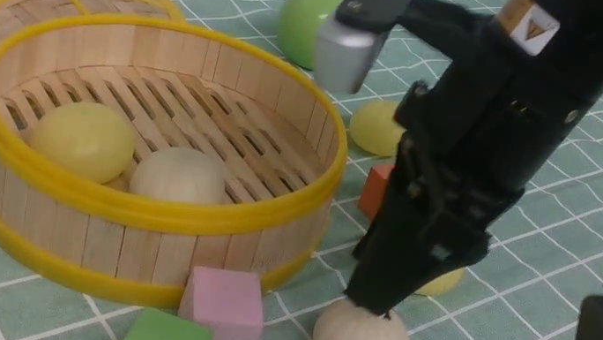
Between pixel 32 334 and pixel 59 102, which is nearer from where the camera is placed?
pixel 32 334

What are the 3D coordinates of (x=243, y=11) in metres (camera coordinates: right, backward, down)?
(-0.056, -0.776, -0.155)

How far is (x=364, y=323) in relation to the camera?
0.400m

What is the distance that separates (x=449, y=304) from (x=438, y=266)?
5.29 inches

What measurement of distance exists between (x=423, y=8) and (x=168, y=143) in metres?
0.224

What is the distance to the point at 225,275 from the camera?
0.406m

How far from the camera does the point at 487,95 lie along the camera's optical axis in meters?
0.319

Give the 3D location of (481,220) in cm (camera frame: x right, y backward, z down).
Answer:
(7.9, -34.6, 2.2)

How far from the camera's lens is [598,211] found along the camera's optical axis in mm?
644

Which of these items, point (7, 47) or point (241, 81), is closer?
point (7, 47)

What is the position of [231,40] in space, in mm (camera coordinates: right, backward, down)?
(-50, -573, -94)

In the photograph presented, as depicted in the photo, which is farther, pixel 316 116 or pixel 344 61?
pixel 316 116

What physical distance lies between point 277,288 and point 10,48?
214 mm

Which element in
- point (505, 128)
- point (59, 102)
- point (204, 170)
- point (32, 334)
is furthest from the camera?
point (59, 102)

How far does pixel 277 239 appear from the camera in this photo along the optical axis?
435 mm

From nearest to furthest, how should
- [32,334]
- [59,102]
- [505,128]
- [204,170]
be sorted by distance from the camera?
[505,128] → [32,334] → [204,170] → [59,102]

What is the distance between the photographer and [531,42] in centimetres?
31.7

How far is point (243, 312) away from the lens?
0.388 meters

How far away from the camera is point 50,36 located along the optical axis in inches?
20.25

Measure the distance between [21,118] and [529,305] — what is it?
1.102 ft

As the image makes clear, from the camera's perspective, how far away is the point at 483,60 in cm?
31.9

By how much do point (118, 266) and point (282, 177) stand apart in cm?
13.6

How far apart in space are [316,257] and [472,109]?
0.195 m
